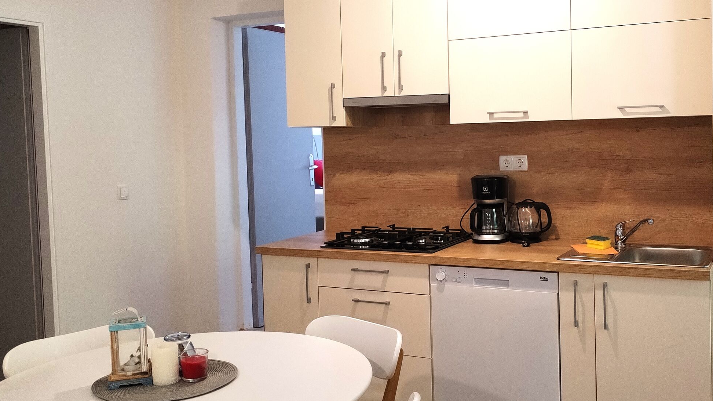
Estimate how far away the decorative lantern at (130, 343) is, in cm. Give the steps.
Opposite edges: (122, 308), (131, 385)
True span ≈ 20.7 cm
Span in the image = √((131 - 122)² + (385 - 308)²) = 78 px
Focal length ≈ 770 px
Depth = focal length · true span / span in the image = 770 · 20.7 / 78 = 204.3 cm
